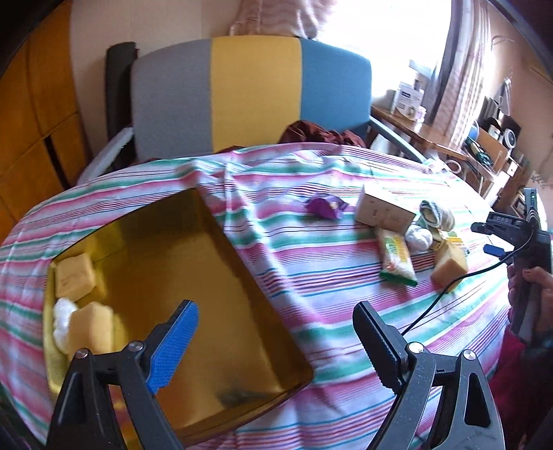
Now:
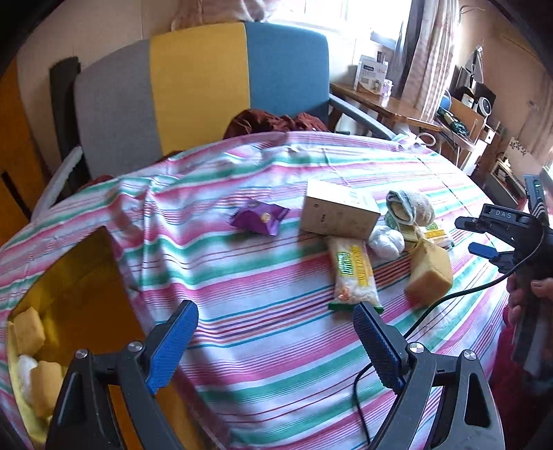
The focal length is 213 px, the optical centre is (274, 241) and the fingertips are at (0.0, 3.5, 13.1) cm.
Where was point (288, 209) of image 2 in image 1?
[347, 204]
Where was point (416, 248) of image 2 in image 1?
[440, 246]
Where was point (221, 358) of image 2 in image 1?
[300, 303]
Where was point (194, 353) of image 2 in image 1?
[279, 298]
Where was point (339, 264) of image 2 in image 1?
[387, 246]
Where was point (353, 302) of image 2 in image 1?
[397, 273]
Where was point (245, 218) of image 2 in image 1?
[316, 204]
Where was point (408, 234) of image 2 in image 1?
[434, 235]
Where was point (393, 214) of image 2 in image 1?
[424, 218]
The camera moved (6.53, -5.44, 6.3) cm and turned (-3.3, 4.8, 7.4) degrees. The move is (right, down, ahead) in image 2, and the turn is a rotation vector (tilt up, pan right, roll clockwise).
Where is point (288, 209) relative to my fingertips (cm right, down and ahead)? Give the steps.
Same point in image 1: (347, 204)
Lens distortion: too large to triangulate
Estimated depth ≈ 28.2 cm
Right of the camera = (x − centre x) × depth / focal length = (288 − 274) × 28.2 / 213 = 1.9 cm
Down from the camera = (y − centre y) × depth / focal length = (209 − 241) × 28.2 / 213 = -4.2 cm
From the fingertips = (right, down, depth) − fingertips = (1.9, -4.2, 28.2) − (0.0, 3.5, 13.1) = (1.9, -7.7, 15.1) cm
Between the fingers? no
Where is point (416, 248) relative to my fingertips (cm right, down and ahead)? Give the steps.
Same point in image 1: (440, 246)
Lens distortion: too large to triangulate
Estimated depth ≈ 24.9 cm
Right of the camera ≈ 19.9 cm
Down from the camera ≈ 0.9 cm
From the fingertips = (right, down, depth) − fingertips = (19.9, 0.9, 24.9) − (0.0, 3.5, 13.1) = (19.9, -2.6, 11.8) cm
Between the fingers? no
